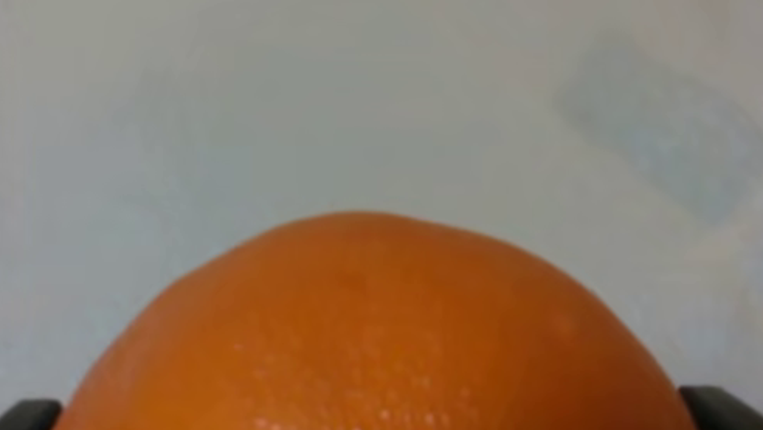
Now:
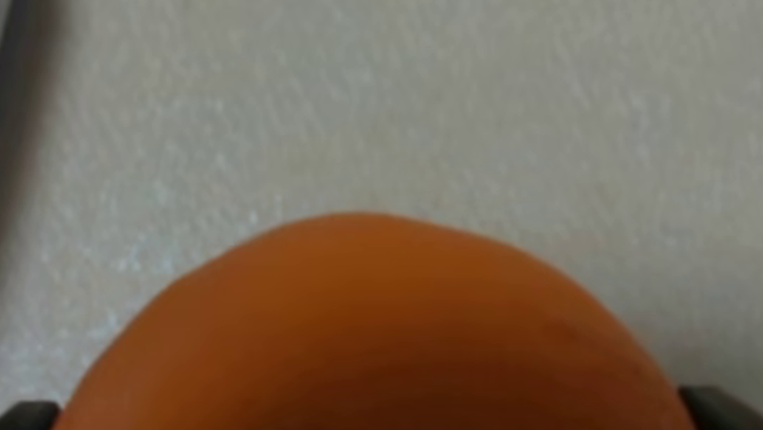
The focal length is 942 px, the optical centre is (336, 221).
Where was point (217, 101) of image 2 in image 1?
[14, 72]
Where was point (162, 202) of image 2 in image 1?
[5, 127]
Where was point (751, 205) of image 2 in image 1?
[281, 45]
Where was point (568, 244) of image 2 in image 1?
[201, 91]
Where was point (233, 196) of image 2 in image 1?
[36, 115]
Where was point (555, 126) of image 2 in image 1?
[172, 36]
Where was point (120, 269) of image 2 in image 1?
out of view
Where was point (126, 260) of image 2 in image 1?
out of view
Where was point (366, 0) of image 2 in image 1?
[64, 5]
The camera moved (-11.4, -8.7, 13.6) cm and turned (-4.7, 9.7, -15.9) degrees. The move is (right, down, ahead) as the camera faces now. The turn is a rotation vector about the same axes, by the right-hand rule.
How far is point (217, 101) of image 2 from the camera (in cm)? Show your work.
In image 1: (14, 72)
Lens distortion: small
With the camera's turn undone = (14, 72) rotated by (4.7, -9.7, 15.9) degrees = (-113, -136)
Disparity in x = -113 − 217 = -330 px
Pixels from centre = -113 − 336 = -449 px
Depth = (focal length × move right − pixels from centre × move ahead) / disparity = (942 × (-11.4) − (-449) × 13.6) / (-330) = (-10738.8 − (-6106.4)) / (-330) = -4632.4 / (-330) = 14.0 cm
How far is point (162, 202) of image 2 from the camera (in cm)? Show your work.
In image 1: (5, 127)
Lens distortion: small
With the camera's turn undone = (5, 127) rotated by (4.7, -9.7, 15.9) degrees = (-138, -81)
Disparity in x = -138 − 162 = -300 px
Pixels from centre = -138 − 336 = -474 px
Depth = (focal length × move right − pixels from centre × move ahead) / disparity = (942 × (-11.4) − (-474) × 13.6) / (-300) = (-10738.8 − (-6446.4)) / (-300) = -4292.4 / (-300) = 14.3 cm
